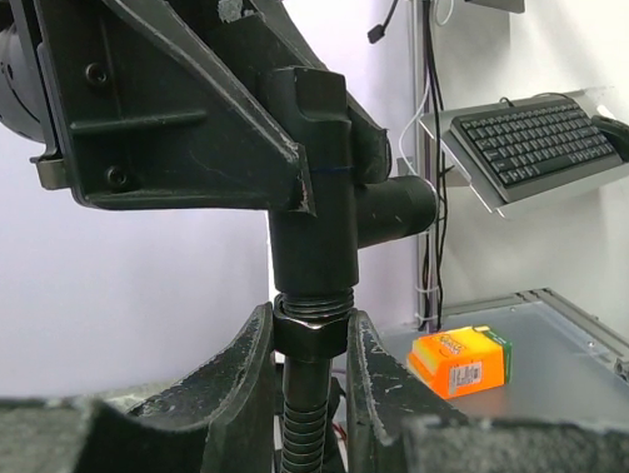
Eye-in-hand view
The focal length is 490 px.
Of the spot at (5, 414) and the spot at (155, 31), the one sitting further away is the spot at (155, 31).
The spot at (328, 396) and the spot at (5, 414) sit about 0.055 m from each other.
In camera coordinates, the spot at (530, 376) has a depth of 0.711 m.
